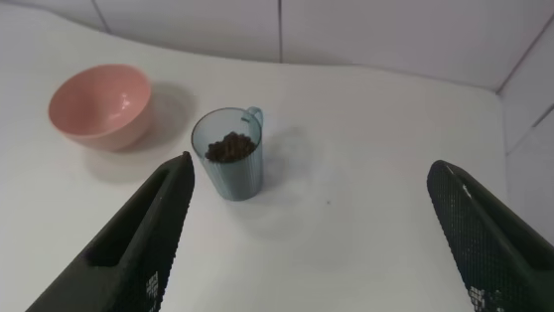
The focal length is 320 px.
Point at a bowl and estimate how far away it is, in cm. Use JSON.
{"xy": [101, 104], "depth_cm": 52.2}
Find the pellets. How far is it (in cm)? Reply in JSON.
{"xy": [229, 147], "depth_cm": 42.0}
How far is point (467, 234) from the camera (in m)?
0.097
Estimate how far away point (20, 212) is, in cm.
45.5
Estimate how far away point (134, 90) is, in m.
0.516
